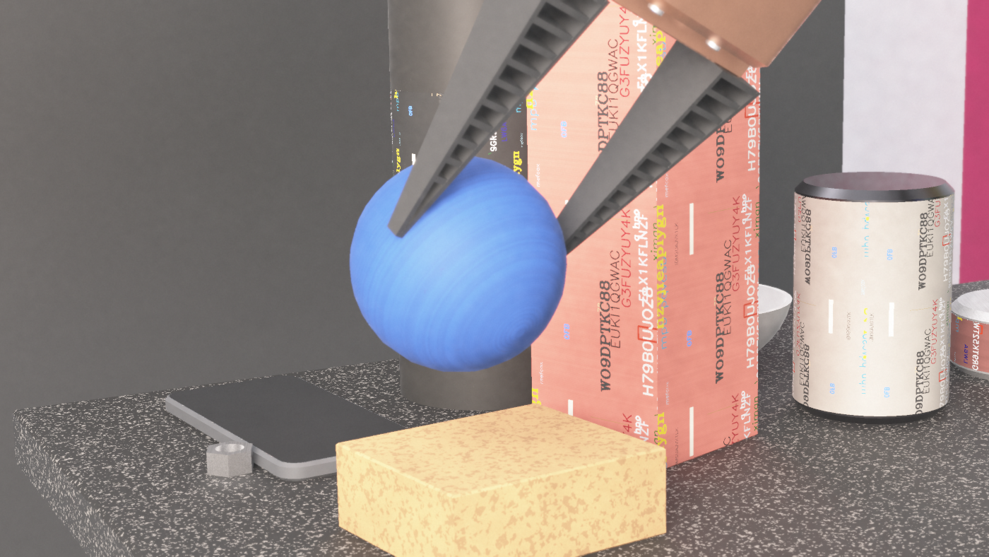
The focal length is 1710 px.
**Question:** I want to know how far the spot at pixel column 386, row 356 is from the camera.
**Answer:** approximately 1160 mm

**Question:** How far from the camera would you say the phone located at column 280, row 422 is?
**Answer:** approximately 796 mm

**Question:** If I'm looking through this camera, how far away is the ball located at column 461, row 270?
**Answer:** approximately 495 mm

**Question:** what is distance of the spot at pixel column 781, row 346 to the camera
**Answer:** approximately 960 mm

